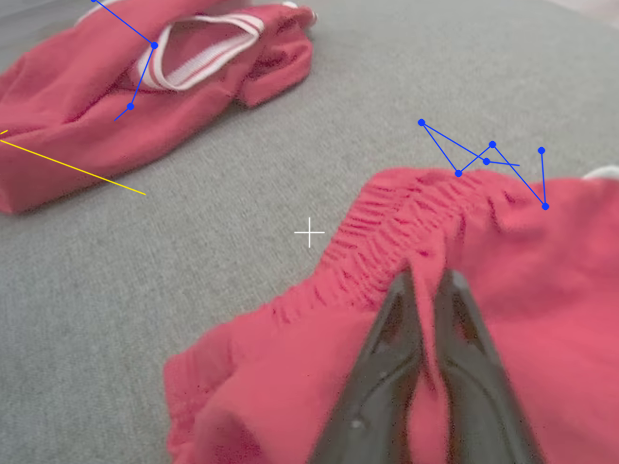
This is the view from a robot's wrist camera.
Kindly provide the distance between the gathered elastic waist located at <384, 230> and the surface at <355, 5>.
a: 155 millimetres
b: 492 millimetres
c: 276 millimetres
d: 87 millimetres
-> c
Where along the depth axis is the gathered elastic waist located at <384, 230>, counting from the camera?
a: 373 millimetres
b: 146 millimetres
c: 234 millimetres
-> b
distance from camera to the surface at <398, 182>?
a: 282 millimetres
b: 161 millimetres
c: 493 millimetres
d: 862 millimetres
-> b
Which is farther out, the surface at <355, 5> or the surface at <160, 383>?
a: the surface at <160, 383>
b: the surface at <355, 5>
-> b
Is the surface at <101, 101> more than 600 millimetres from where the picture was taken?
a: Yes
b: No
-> b
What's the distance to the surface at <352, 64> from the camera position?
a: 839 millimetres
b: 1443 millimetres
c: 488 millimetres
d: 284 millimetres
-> d
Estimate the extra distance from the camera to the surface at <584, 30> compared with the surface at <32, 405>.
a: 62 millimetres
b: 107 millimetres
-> b
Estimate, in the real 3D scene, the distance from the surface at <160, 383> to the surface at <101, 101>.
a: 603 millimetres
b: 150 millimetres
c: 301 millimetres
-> b
